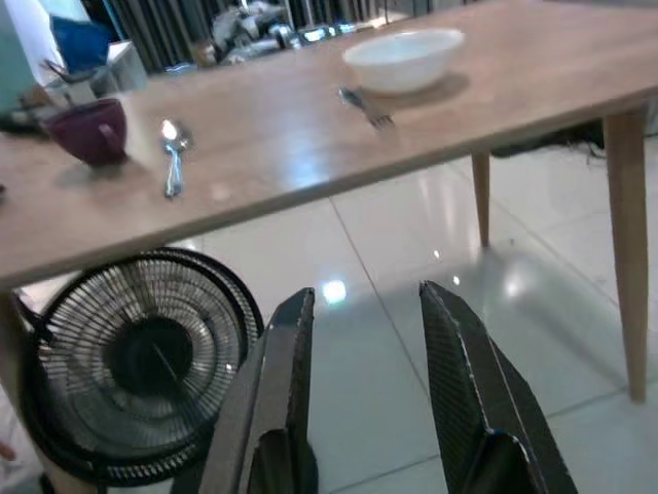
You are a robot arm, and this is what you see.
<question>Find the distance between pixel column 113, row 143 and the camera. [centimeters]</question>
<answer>49.2</answer>
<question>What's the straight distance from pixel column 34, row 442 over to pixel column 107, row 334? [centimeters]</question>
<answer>13.9</answer>
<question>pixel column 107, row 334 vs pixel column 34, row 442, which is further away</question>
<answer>pixel column 107, row 334</answer>
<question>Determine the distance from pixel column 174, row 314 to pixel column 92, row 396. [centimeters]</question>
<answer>14.3</answer>
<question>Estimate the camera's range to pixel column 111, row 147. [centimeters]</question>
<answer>49.3</answer>
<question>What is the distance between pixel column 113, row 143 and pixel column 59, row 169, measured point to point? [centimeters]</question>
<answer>10.3</answer>
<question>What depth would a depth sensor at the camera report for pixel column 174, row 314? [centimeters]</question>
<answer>59.7</answer>
